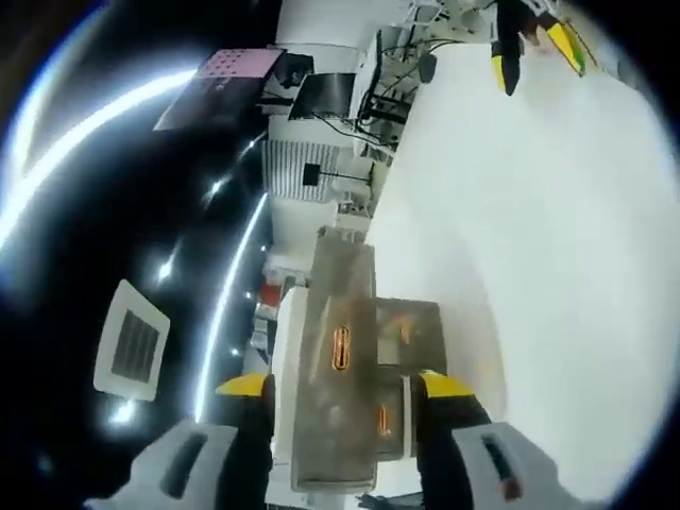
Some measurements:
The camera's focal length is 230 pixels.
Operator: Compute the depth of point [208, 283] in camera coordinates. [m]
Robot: 3.2 m
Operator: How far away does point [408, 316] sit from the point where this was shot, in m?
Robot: 0.3 m
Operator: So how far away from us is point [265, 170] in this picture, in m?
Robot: 4.8 m
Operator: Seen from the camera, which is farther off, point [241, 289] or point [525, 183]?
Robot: point [241, 289]
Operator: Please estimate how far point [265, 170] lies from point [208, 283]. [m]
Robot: 3.1 m
